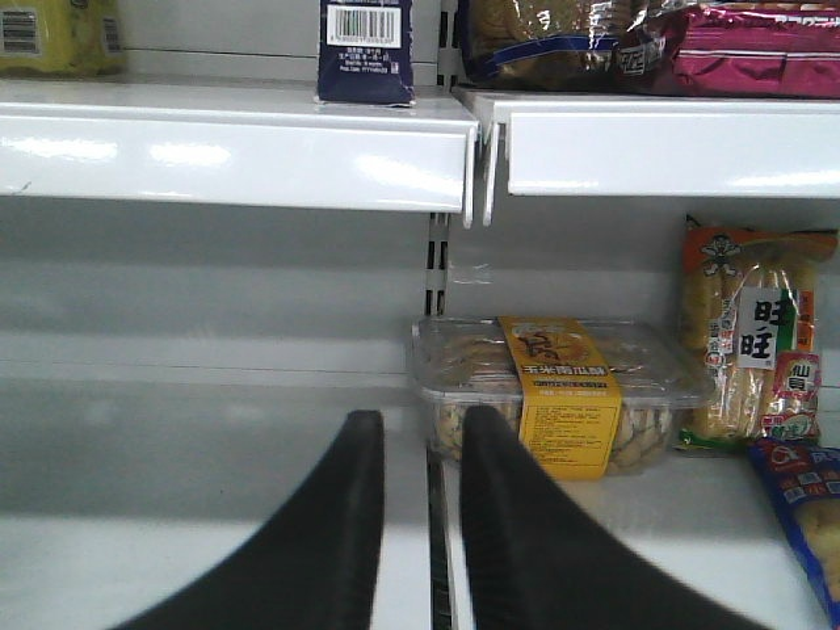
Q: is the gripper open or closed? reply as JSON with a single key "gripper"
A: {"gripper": "open"}
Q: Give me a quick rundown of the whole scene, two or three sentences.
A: White store-style shelves hold a few packaged snacks, with most of the lower left shelf empty. On the lower right there's a clear plastic container with a yellow label, a clear and orange snack bag standing behind it, and part of a blue bag at the edge. More packages sit on the upper shelves, and two dark blurry gripper fingers reach in from the bottom.
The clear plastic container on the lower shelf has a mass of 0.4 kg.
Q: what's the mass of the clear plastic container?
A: The clear plastic container has a mass of 0.4 kg.
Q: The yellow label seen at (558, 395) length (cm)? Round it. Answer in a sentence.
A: Tip to tip, the yellow label seen at (558, 395) measures about 15 centimetres.
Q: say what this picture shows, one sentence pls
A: A robot gripper's dark fingers are in front of white shelves stocked with a few packaged snacks.
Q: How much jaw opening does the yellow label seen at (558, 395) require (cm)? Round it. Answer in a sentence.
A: A grasp on the yellow label seen at (558, 395) requires a jaw opening of about 8 centimetres.
